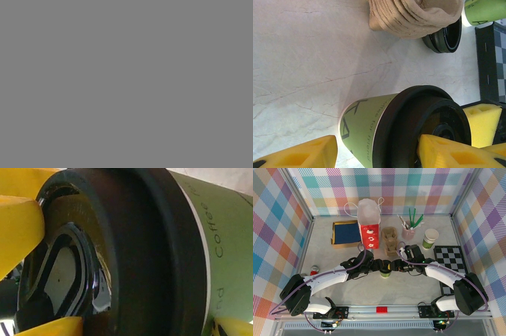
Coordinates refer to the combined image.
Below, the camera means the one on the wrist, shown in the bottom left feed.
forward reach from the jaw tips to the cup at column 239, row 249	2.0 cm.
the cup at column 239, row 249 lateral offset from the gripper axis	Right 3.1 cm.
